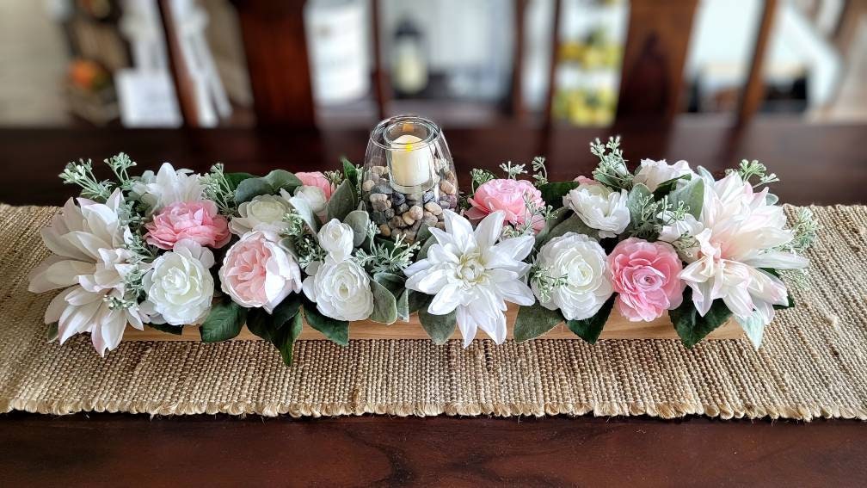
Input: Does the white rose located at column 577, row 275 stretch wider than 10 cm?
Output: No.
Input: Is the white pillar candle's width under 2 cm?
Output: No.
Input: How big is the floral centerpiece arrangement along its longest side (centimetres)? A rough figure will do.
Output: 73
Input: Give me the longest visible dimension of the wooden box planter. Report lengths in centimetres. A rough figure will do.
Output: 62
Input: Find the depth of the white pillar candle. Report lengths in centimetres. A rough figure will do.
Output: 87
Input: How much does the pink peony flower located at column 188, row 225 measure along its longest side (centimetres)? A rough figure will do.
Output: 8
